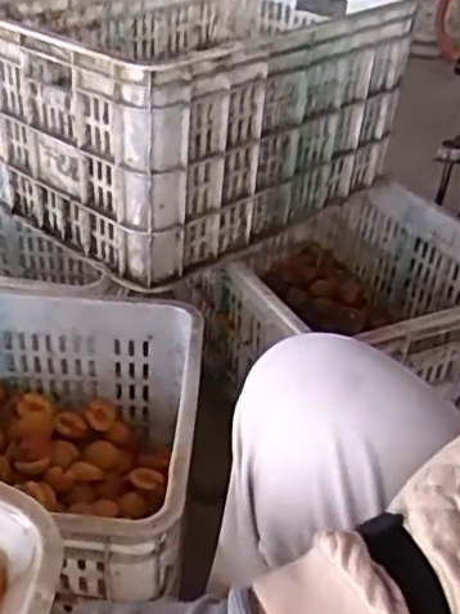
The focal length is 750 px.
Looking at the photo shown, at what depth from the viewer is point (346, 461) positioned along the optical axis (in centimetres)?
47.3

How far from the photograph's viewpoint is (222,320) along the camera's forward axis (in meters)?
1.11

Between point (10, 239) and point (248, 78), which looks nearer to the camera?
point (248, 78)

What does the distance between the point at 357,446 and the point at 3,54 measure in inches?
27.53

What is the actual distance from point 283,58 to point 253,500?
0.60 m

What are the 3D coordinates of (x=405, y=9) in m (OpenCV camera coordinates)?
(0.241, -0.412, 1.091)

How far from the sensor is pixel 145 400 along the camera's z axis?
3.244 ft

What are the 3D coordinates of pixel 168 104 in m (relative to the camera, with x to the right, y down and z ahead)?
(-0.066, -0.217, 0.815)

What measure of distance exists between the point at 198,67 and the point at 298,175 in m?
0.30

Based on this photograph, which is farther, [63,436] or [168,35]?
[168,35]

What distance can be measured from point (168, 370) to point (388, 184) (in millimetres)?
536

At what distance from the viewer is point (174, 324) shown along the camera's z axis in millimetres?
918

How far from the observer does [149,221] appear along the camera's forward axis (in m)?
0.88

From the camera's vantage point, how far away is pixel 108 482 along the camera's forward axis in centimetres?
91.6

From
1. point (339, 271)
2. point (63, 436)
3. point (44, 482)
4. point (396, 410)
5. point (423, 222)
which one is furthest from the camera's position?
point (339, 271)

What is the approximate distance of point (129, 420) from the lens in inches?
39.42

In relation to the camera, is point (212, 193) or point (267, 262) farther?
point (267, 262)

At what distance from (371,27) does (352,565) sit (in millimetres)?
864

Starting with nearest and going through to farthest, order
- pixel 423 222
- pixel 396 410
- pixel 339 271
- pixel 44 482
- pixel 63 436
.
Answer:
pixel 396 410 → pixel 44 482 → pixel 63 436 → pixel 423 222 → pixel 339 271

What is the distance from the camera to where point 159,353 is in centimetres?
94.6

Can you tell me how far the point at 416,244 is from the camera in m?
1.24

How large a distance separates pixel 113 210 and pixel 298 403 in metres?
0.49

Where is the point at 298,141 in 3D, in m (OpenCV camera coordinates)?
(0.092, -0.225, 1.052)
